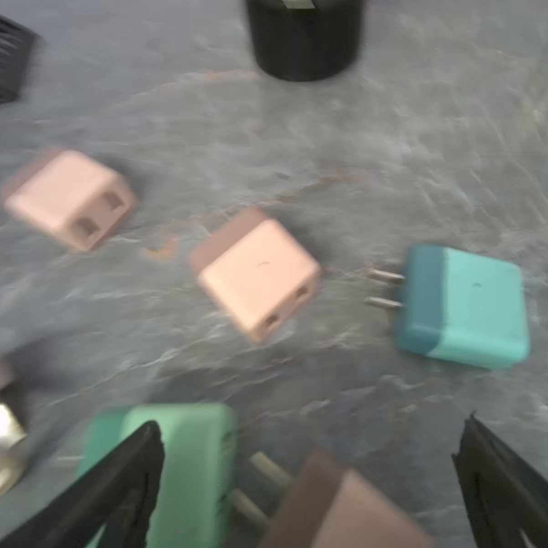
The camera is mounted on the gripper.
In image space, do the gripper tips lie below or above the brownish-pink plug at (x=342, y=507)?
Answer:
Above.
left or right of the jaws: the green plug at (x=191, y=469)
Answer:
Left.
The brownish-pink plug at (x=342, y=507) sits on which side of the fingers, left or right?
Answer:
Right.
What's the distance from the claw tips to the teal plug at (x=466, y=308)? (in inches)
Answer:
Approx. 3.2 inches.
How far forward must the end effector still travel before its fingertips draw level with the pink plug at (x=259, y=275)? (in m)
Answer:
Approx. 0.057 meters.
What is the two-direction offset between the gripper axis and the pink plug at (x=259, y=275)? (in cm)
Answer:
2.1 centimeters to the left, 2.5 centimeters up.
